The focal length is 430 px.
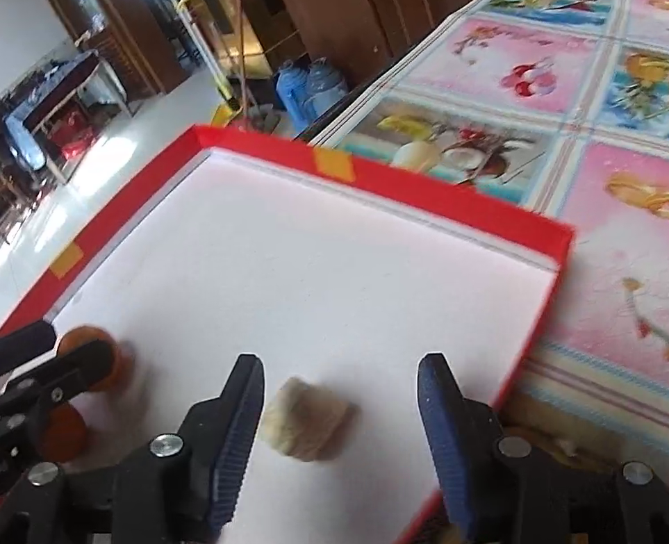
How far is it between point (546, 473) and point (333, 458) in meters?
0.090

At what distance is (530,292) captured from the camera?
0.157m

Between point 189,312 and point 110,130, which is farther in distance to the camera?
point 110,130

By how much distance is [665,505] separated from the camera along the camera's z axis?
5.2cm

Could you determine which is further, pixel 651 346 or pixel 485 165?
pixel 485 165

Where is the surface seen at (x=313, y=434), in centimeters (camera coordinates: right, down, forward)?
(-0.7, 5.3, 13.4)

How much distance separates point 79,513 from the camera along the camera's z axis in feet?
0.203

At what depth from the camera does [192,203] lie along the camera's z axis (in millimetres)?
268

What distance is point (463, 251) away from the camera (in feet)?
0.588

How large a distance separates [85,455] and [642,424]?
0.239 meters

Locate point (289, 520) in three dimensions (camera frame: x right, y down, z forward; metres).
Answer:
(-0.016, 0.088, 0.133)

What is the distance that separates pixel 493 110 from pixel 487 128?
0.021 metres

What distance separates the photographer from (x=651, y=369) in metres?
0.123

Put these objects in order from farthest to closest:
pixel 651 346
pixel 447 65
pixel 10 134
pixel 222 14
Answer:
pixel 10 134 → pixel 222 14 → pixel 447 65 → pixel 651 346

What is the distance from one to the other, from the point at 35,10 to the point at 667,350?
5333 mm

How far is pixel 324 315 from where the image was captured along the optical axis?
0.182 metres

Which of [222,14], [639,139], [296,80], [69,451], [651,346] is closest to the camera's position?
[651,346]

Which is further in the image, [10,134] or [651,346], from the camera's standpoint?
[10,134]

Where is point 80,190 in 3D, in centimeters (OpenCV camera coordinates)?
(-182.5, -57.4, 264.0)

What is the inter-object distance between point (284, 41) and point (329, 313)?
6.726 feet

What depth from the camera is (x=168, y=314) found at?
21.1cm

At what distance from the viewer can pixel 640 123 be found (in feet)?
0.636

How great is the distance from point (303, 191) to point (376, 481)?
15.9 centimetres
